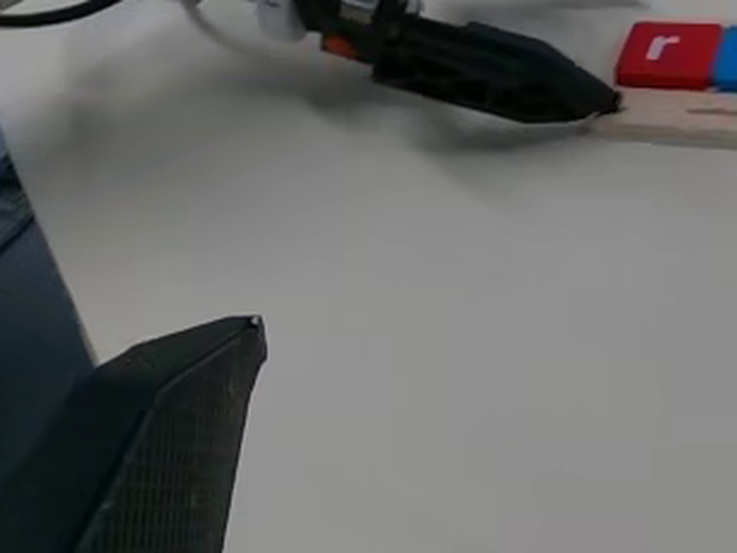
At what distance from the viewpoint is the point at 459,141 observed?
0.342 meters

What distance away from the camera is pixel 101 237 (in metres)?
0.364

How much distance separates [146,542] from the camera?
7.2 cm

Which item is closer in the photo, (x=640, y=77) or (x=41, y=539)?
(x=41, y=539)

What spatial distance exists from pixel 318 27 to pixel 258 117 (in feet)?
0.218

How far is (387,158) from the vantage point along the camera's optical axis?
34.7 centimetres

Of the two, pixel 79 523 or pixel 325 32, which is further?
pixel 325 32

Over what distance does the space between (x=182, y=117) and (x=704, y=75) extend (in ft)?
0.694

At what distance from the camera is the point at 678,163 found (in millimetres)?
304

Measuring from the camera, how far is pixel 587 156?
31.8 centimetres

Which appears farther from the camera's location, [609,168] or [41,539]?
[609,168]

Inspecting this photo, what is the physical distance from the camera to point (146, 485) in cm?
7.2

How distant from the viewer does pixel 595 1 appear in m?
0.378

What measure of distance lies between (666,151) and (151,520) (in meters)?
0.270

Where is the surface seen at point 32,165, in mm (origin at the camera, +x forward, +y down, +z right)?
(407, -46, -138)

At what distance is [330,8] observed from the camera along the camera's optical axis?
0.322m

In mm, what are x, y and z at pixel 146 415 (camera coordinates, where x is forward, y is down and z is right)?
(74, 11, -17)

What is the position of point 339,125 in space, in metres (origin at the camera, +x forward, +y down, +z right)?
(0.368, -0.059, -0.010)

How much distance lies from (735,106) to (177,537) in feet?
0.912

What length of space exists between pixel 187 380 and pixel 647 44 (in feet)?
0.962

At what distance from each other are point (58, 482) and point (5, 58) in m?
0.449
